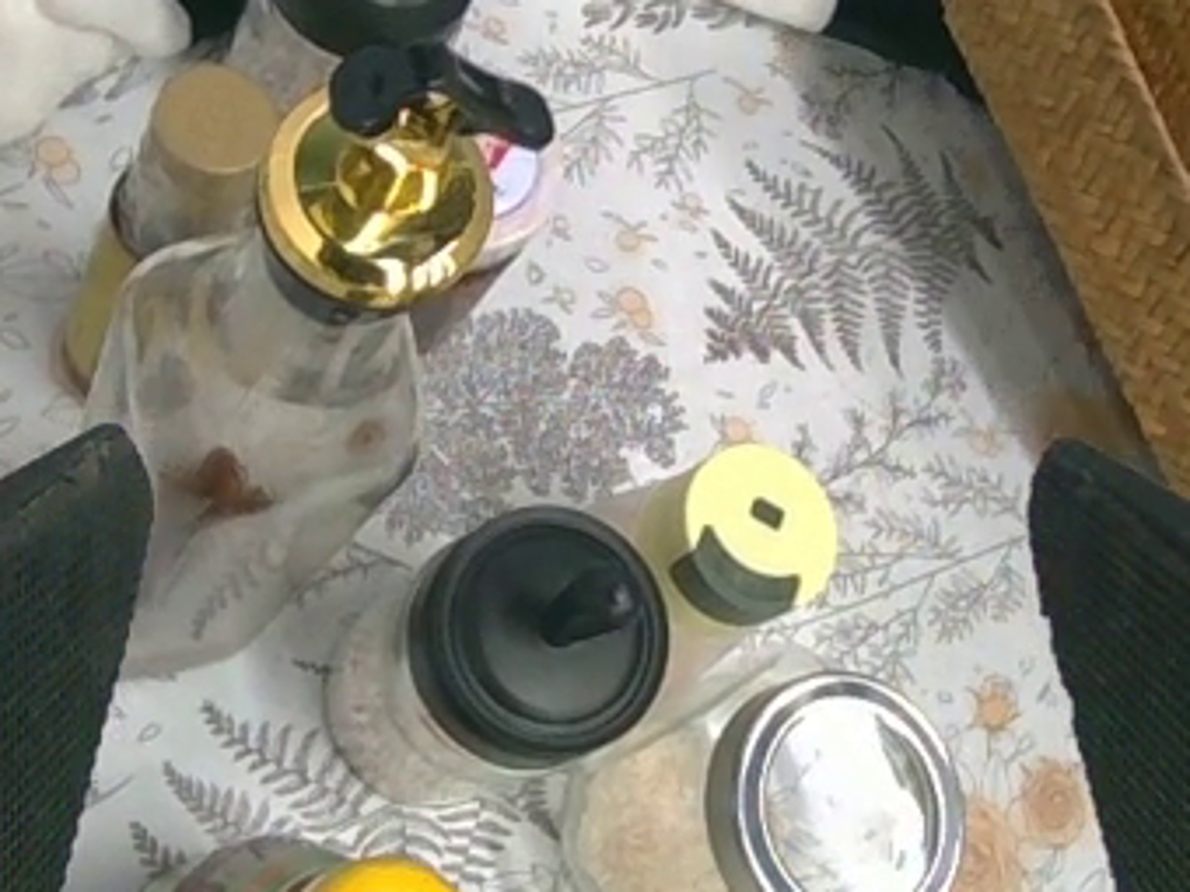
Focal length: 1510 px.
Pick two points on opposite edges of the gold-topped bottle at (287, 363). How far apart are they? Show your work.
Physical size ≈ 6.2 cm
Edges: (121, 294), (418, 418)
Apparent size = √((418 − 121)² + (418 − 294)²) = 322 px
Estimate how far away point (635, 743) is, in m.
0.399
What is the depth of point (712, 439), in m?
0.533
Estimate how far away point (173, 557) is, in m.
0.303
